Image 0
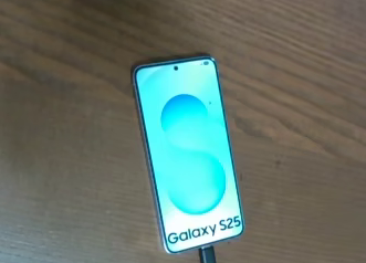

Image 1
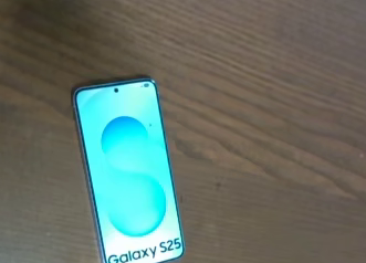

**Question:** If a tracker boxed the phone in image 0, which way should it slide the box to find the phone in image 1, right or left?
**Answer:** left

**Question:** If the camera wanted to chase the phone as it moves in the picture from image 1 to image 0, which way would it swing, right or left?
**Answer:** right

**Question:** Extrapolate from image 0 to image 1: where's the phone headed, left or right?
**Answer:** left

